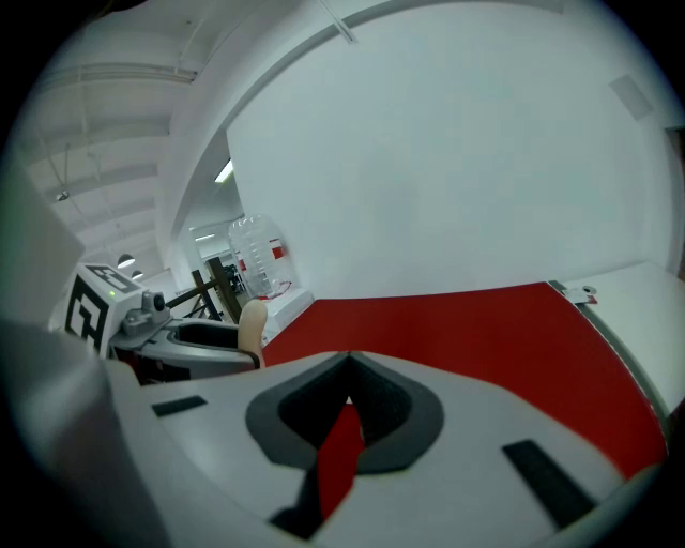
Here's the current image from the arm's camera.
camera depth of the surface at 321,247:
799 mm
farther from camera (the surface at 219,145 vs the surface at 332,321):
the surface at 219,145
camera-to-surface at 194,304 distance:
2434 mm
camera-to-surface at 430,319 distance:
509 mm
